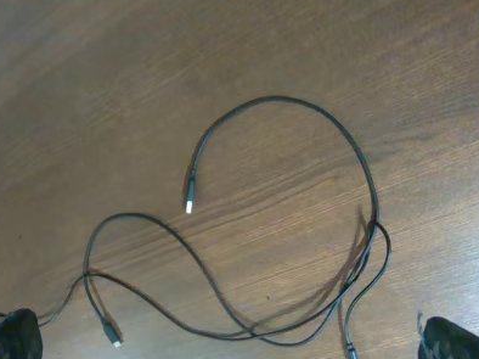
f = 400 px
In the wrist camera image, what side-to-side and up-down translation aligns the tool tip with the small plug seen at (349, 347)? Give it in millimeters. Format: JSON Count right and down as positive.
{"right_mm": 121, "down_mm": 254}
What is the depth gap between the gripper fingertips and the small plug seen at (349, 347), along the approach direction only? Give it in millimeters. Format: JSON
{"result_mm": 238}
